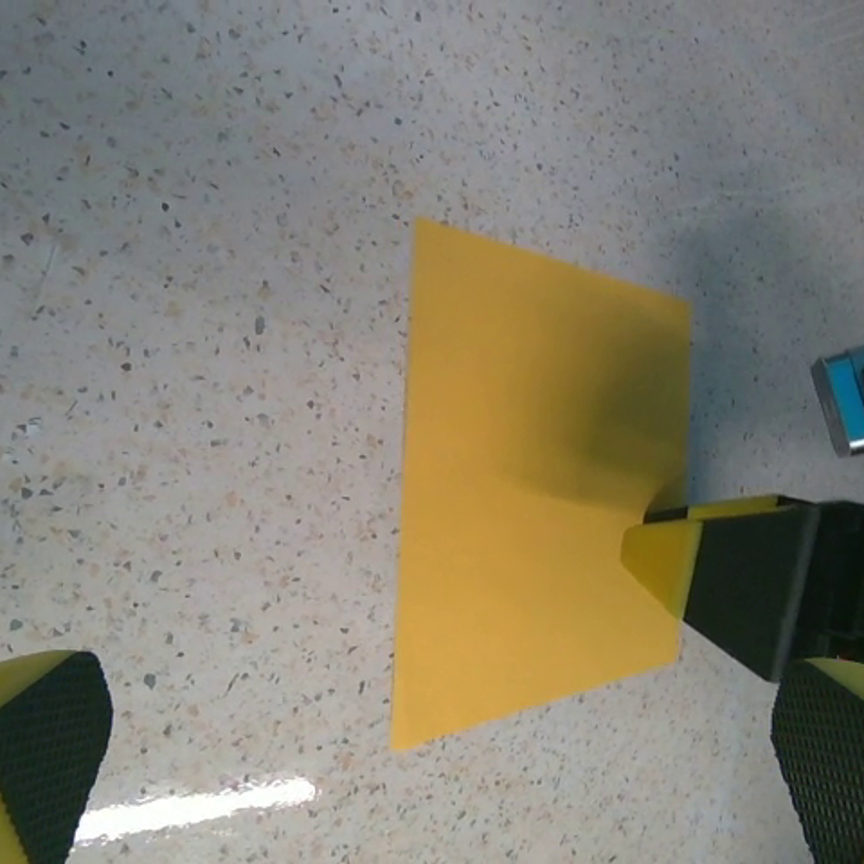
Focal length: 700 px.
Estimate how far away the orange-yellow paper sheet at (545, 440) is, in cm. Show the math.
Actual span ≈ 18.8 cm
Opposite edges: (533, 703), (554, 261)
Apparent span = √((554 - 533)² + (703 - 261)²) = 442 px
Distance from the camera = focal length × actual span / apparent span = 700 × 18.8 / 442 = 29.8 cm
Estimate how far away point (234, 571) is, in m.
0.207
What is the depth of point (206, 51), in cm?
19.9
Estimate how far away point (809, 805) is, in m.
0.085
